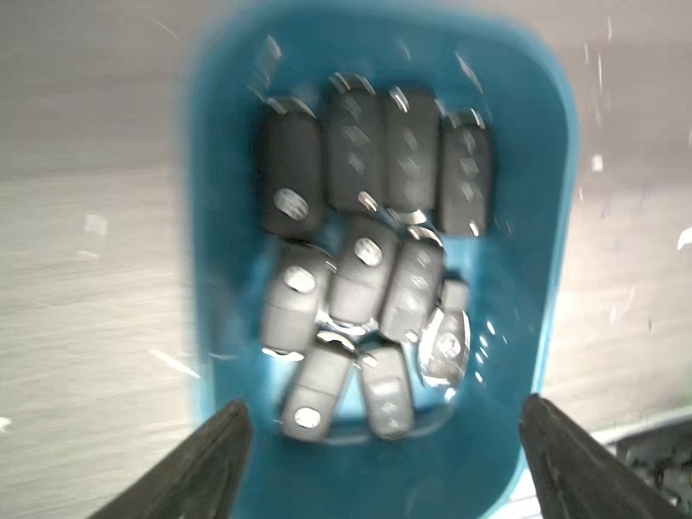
required jaw opening for the silver-edged car key @ (367, 256) (centimeters): 3.1
required jaw opening for the black car key @ (385, 378) (centimeters): 2.9
real length of the silver-edged car key @ (367, 256) (centimeters): 5.8
length of the black car key @ (385, 378) (centimeters): 5.9
